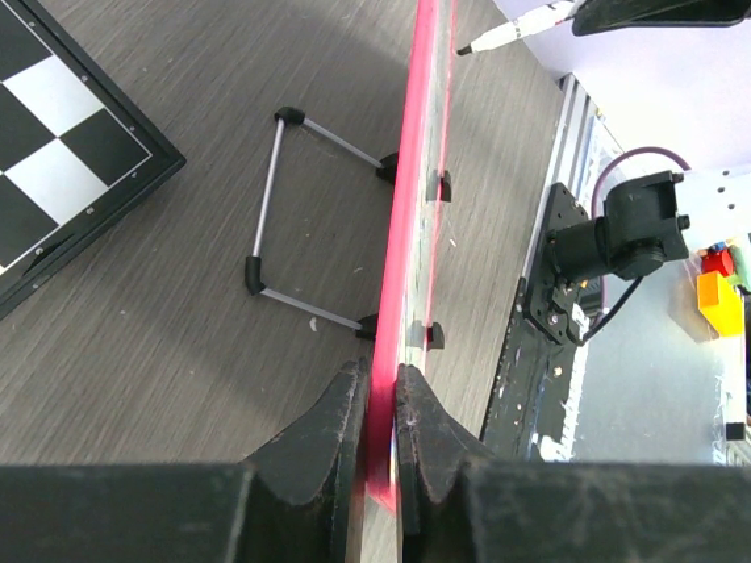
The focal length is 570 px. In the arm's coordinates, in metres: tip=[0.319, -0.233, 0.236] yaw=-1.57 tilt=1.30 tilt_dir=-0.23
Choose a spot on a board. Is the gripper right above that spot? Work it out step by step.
Board: at (396, 309)
Spot straight below the gripper: (126, 442)
Error right in the picture ~ -0.006 m, ignoring height (the point only appears right of the landing spot because of the viewpoint)
Error up in the picture ~ 0.013 m
Picture right, in the arm's axes = (cos(yaw), sin(yaw)) = (cos(-1.57), sin(-1.57)) = (0.001, -1.000)
Picture up, in the arm's axes = (-sin(yaw), cos(yaw)) = (1.000, 0.001)
Move = error right * picture right + error up * picture up = -0.006 * (0.001, -1.000) + 0.013 * (1.000, 0.001) = (0.013, 0.006) m
Target = tip + move = (0.319, -0.233) + (0.013, 0.006) = (0.332, -0.227) m
Length of the move = sqrt(0.013**2 + 0.006**2) = 0.014 m
Lined up (within 0.02 m)? 0.014 < 0.02, so yes
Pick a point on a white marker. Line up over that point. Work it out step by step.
White marker: at (555, 13)
Spot straight below the gripper: (126, 442)
Error right in the picture ~ 0.096 m
Error up in the picture ~ 0.182 m
Picture right, in the arm's axes = (cos(yaw), sin(yaw)) = (cos(-1.57), sin(-1.57)) = (0.001, -1.000)
Picture up, in the arm's axes = (-sin(yaw), cos(yaw)) = (1.000, 0.001)
Move = error right * picture right + error up * picture up = 0.096 * (0.001, -1.000) + 0.182 * (1.000, 0.001) = (0.182, -0.096) m
Target = tip + move = (0.319, -0.233) + (0.182, -0.096) = (0.501, -0.329) m
Length of the move = sqrt(0.182**2 + (-0.096)**2) = 0.206 m
Already lined up (within 0.02 m)? 0.206 >= 0.02, so no
